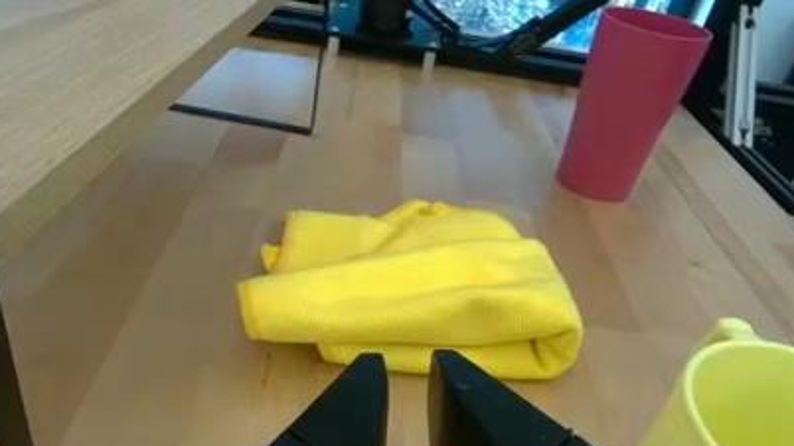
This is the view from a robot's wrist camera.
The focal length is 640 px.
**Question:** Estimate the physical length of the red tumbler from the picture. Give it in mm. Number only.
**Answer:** 143

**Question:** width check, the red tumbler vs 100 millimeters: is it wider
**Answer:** nope

